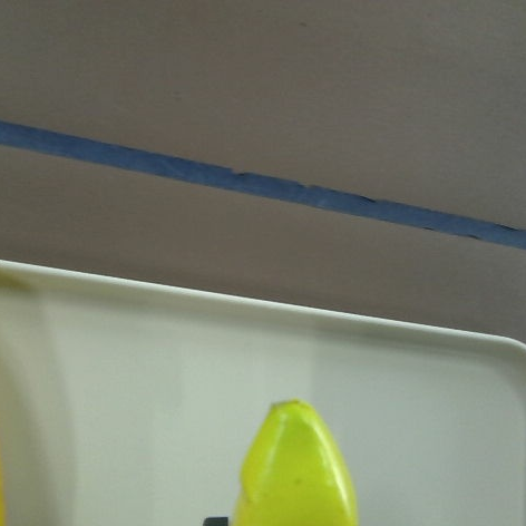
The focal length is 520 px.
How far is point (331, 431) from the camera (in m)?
0.225
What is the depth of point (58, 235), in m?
0.213
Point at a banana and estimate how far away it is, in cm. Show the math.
Position in the image: (296, 487)
Edges: (242, 467), (346, 467)
Apparent size = 346 − 242 = 104 px
True size ≈ 2.6 cm
Depth = focal length × true size / apparent size = 520 × 2.6 / 104 = 13.0 cm
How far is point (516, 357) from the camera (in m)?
0.239
